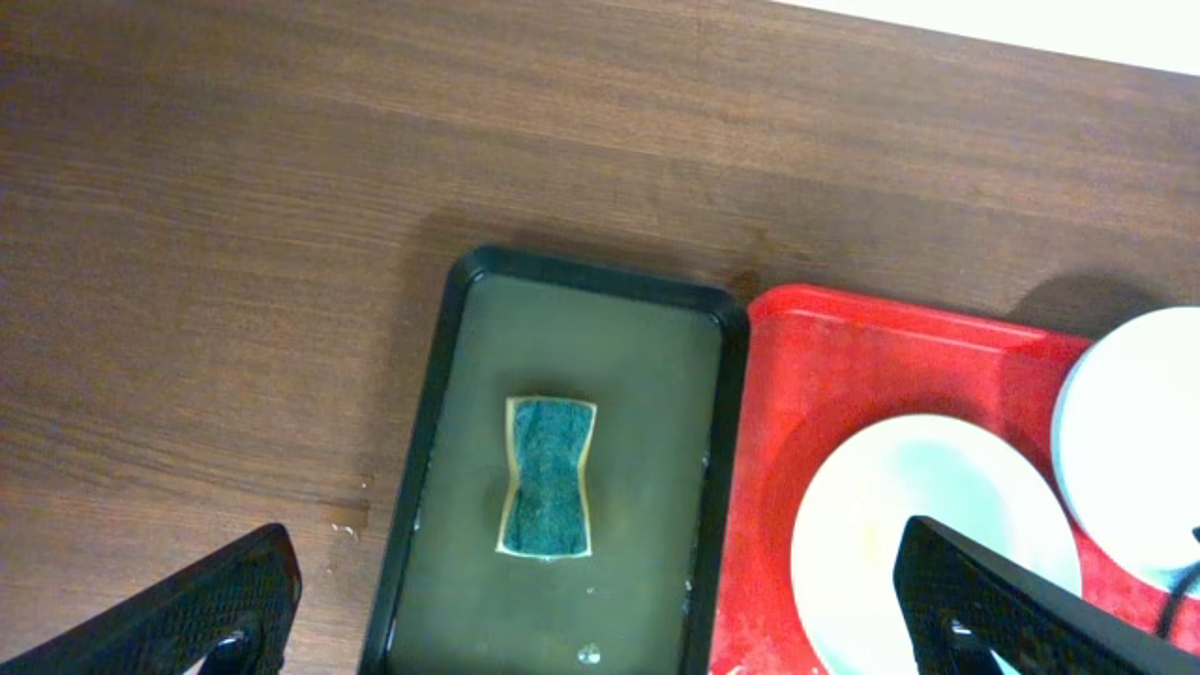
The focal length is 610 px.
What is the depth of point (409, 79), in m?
0.436
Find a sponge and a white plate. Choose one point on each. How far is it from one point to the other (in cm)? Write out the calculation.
Sponge: pixel (552, 422), depth ≈ 36.2 cm
White plate: pixel (1127, 415), depth ≈ 41.4 cm
Difference across the image ≈ 39.1 cm
Depth difference = 41.4 - 36.2 = 5.2 cm
Total distance = √(difference across the image² + depth difference²) = √(39.1² + 5.2²) = 39.4 cm
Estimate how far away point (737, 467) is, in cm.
39.5
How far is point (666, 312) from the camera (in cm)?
41.0
